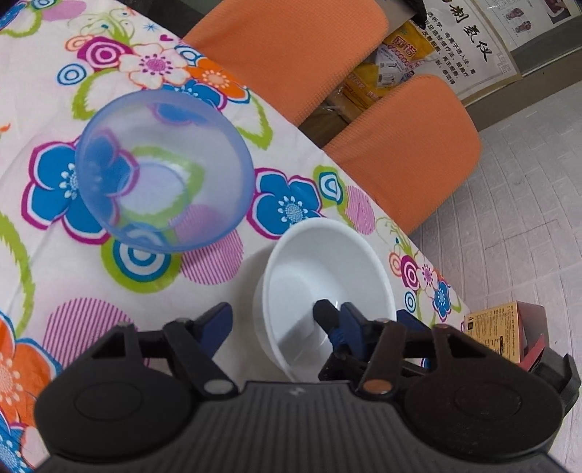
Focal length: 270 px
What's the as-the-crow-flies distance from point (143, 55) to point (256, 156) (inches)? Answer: About 6.0in.
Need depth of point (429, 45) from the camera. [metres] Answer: About 0.756m.
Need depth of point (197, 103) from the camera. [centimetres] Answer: About 14.5cm.
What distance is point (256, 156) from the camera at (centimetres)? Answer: About 22.2cm.
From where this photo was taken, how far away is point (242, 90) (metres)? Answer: About 0.236m.
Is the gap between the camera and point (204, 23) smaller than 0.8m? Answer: Yes.
